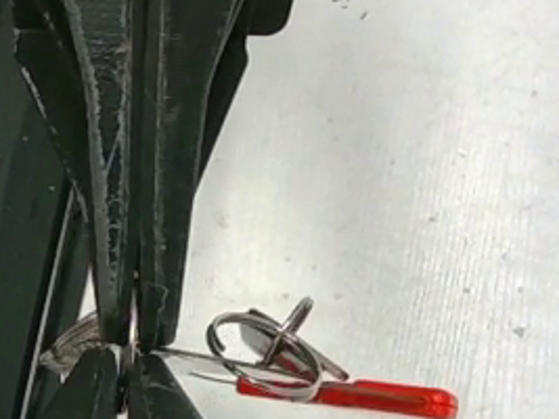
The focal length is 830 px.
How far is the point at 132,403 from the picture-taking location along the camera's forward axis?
0.121 metres

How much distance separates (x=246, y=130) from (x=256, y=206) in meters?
0.043

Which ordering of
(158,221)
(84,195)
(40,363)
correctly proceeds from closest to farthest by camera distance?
(158,221) < (84,195) < (40,363)

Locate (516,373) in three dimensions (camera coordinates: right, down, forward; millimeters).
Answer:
(113, 80, 419)

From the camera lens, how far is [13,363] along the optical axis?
1.411 feet

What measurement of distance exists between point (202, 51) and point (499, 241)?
33.2cm

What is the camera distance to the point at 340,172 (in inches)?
17.69

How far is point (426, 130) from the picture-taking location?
0.453 meters

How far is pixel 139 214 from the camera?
5.11 inches

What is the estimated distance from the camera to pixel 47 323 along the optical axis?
1.431 ft

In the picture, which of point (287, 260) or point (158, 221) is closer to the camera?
point (158, 221)

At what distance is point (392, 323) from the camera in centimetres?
42.7

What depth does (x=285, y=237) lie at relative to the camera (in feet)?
1.449

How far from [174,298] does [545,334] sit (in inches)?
12.89

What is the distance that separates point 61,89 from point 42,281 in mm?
297

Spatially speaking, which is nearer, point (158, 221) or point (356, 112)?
point (158, 221)

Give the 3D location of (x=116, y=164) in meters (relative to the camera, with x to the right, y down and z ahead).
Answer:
(-0.026, -0.007, 0.128)

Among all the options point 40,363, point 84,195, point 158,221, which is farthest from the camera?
point 40,363

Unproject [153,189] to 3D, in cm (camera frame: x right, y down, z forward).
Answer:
(-2.0, -0.3, 12.8)

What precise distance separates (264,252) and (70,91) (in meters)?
0.282

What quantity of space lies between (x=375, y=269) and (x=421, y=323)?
0.035 meters

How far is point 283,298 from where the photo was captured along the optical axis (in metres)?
0.433

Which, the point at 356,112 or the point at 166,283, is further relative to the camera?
the point at 356,112
